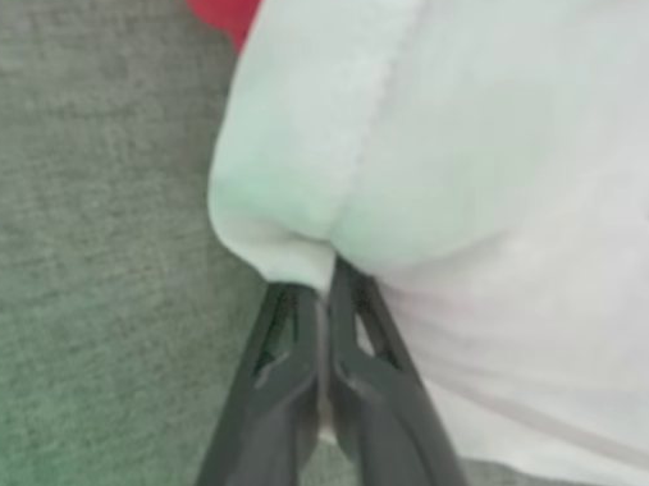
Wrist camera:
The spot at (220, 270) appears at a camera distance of eight centimetres.
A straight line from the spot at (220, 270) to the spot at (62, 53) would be three centimetres long.
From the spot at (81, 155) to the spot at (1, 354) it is three centimetres.
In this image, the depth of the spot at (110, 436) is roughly eight centimetres.
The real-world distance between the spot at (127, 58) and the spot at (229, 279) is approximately three centimetres.
